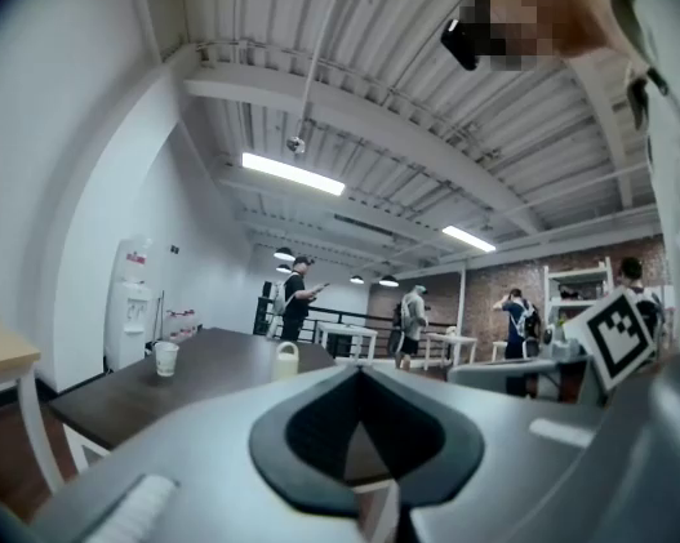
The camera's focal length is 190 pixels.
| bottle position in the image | <287, 361> |
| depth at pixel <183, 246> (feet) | 8.0 |
